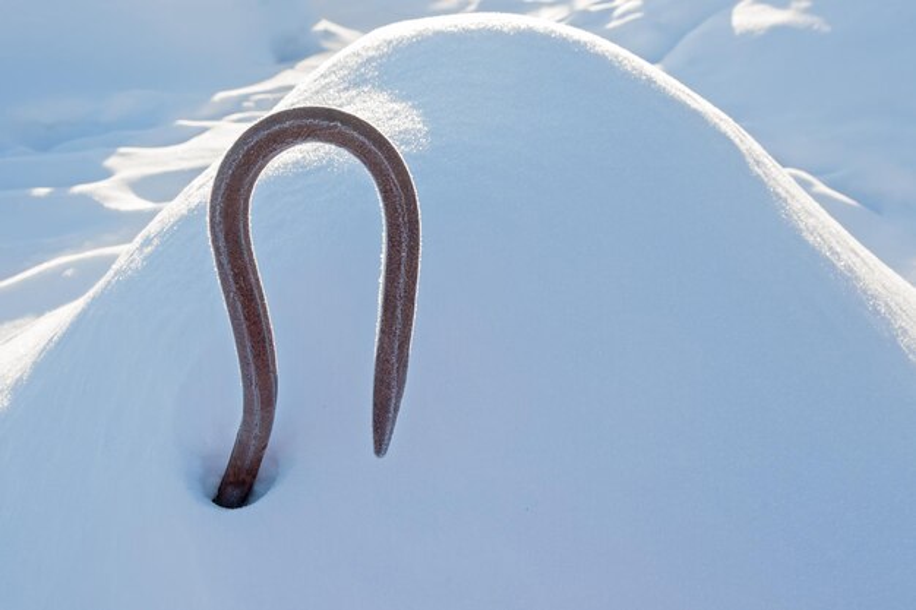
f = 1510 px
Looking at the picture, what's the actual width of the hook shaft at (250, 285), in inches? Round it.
roughly 6 in
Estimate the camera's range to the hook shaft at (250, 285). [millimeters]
roughly 1135 mm
